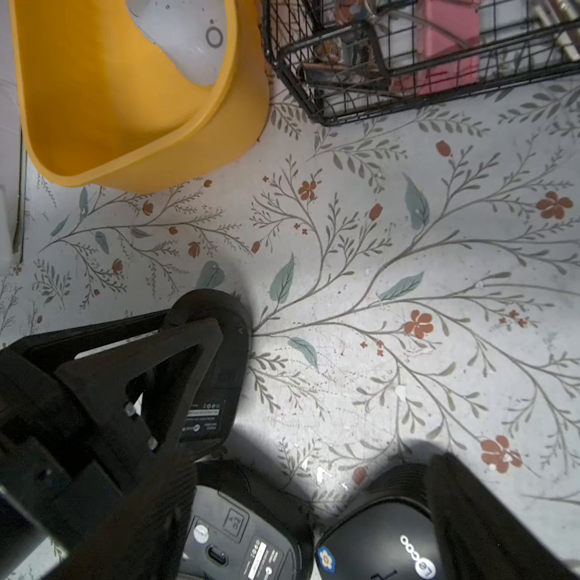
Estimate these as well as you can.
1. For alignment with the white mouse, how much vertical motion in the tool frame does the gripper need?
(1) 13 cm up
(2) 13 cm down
(1)
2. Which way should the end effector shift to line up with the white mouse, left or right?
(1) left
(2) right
(1)
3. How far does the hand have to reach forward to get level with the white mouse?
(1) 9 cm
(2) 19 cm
(2)
